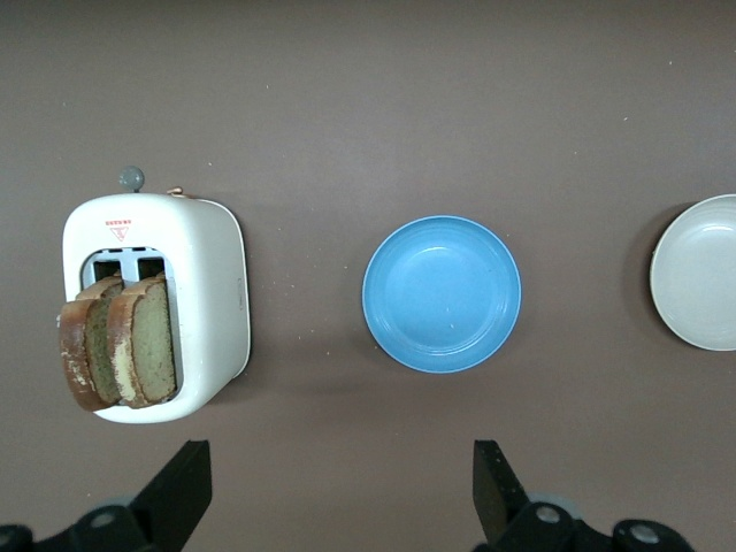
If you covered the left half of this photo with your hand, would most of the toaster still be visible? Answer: no
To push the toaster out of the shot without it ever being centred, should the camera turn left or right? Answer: right
